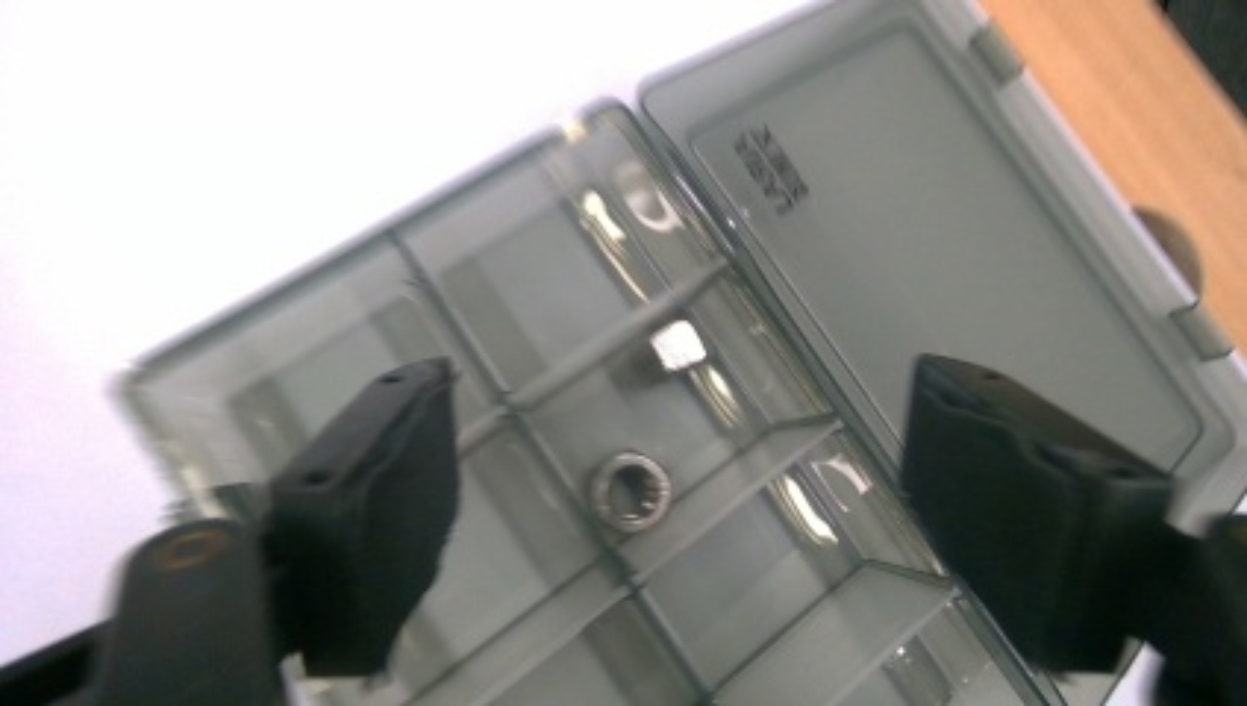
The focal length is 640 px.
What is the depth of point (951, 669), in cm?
19.4
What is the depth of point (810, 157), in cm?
19.5
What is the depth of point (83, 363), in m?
0.167
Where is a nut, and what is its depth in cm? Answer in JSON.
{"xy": [630, 489], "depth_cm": 18.4}
